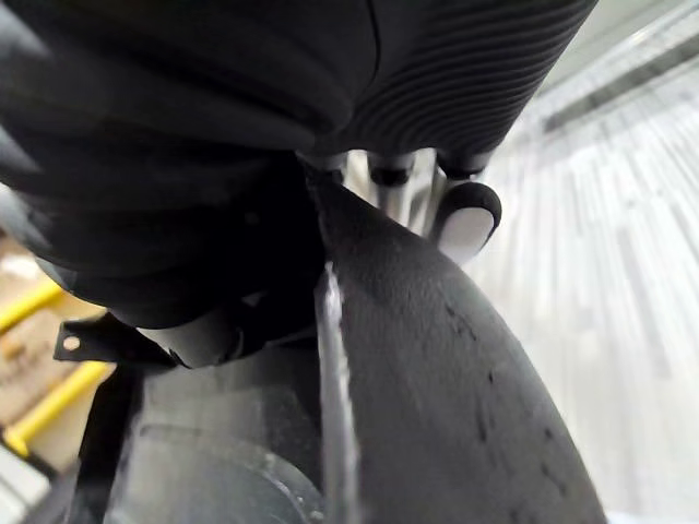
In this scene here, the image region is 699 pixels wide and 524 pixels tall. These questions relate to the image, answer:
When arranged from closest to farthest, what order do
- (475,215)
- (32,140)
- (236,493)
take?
(32,140) → (236,493) → (475,215)

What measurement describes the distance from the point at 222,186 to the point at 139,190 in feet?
0.046

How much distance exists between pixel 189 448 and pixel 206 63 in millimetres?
78

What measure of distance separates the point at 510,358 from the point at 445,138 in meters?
0.059

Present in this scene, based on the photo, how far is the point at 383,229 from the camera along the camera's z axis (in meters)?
0.072

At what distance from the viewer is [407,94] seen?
71 millimetres

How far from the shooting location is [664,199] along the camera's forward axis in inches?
33.42

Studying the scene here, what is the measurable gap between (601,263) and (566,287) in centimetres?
10.0

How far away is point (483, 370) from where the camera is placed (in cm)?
6.6

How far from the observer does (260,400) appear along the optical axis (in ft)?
0.248

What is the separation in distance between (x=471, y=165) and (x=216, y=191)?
0.106 meters

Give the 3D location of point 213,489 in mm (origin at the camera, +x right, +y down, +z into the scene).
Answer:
(-28, 47, 73)

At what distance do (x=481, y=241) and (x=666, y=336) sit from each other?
0.675m

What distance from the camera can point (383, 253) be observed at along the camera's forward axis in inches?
2.62

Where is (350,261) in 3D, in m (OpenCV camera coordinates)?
(0.002, -0.003, 0.062)

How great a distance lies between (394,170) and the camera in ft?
0.484

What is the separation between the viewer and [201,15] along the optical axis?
40 mm

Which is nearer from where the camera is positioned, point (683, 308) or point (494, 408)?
point (494, 408)

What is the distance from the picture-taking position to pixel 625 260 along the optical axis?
0.782 meters

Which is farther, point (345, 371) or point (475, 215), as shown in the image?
point (475, 215)

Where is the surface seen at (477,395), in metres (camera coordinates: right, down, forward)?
(0.025, 0.022, 0.060)

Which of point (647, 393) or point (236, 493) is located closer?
point (236, 493)

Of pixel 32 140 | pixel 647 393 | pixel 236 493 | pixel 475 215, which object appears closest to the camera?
pixel 32 140
